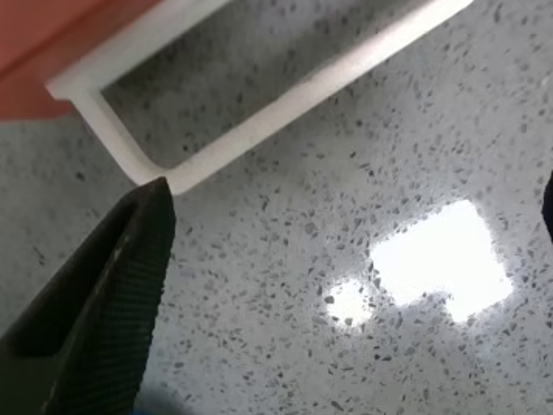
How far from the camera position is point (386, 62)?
0.708 feet

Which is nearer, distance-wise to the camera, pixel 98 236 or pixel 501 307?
pixel 98 236

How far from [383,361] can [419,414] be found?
3.5 cm

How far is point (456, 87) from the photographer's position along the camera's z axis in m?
0.22

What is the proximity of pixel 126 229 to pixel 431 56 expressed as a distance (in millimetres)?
167

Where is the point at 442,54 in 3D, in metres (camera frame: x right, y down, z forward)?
(0.073, -0.067, 0.214)

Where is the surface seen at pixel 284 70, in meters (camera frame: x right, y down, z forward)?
(0.004, -0.059, 0.218)

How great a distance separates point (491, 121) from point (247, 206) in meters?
0.12

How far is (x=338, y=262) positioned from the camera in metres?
0.23

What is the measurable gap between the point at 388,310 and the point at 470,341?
0.147 ft

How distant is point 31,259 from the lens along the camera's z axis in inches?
9.37

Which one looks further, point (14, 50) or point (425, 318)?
point (425, 318)

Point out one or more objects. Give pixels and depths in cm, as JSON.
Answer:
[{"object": "drawer", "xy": [17, 13], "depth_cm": 14.3}, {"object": "handle", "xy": [315, 90], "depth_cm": 17.5}]

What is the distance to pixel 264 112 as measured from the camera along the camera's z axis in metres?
0.18

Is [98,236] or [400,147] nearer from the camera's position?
[98,236]

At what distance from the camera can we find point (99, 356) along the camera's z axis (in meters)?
0.08

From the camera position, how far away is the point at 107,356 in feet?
0.27

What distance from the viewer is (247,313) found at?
0.24 meters
